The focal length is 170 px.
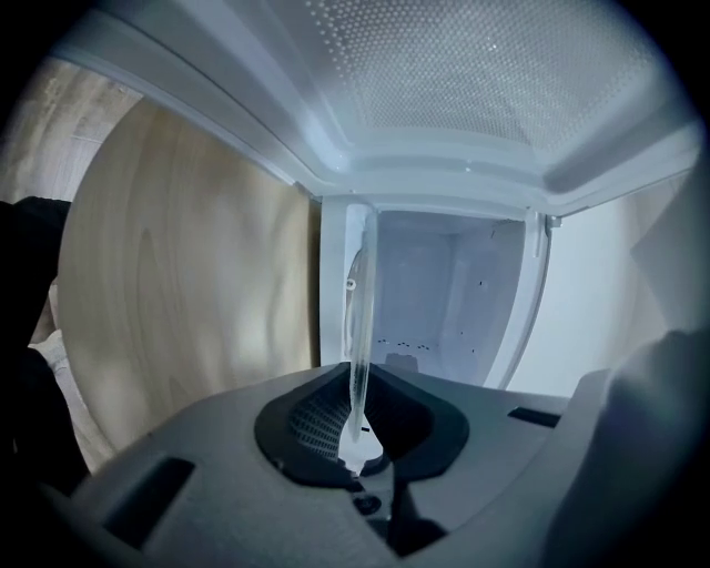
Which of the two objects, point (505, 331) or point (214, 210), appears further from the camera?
point (505, 331)

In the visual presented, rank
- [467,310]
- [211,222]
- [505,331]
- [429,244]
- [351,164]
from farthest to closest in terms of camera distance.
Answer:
[429,244] → [467,310] → [505,331] → [351,164] → [211,222]

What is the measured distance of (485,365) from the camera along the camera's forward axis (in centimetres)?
15.9

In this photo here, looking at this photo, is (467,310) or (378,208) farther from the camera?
(467,310)

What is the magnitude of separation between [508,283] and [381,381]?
6.55 inches

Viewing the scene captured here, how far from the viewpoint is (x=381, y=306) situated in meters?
0.435

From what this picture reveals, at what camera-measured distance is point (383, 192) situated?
0.428ft

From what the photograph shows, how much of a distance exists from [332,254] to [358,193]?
0.210 feet

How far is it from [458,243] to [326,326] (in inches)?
12.54

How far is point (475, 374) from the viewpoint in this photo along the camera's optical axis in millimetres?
181

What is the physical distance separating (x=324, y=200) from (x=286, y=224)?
46mm

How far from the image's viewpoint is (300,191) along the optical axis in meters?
0.142

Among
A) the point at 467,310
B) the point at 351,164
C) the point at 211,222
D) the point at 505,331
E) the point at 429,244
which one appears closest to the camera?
the point at 211,222

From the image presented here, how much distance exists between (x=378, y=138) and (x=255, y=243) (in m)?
0.106

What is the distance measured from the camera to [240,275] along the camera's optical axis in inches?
3.92

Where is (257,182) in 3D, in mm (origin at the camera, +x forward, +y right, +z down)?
(96, -68, -69)

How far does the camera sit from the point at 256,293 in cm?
11.7

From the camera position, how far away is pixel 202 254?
0.071m

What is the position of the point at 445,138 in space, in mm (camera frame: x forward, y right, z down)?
(68, 49, -79)

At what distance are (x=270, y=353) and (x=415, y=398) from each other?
0.129 metres

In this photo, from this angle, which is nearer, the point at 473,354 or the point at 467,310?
the point at 473,354

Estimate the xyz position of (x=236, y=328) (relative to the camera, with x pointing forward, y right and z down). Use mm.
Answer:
(100, -83, 33)

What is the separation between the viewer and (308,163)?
0.090 m
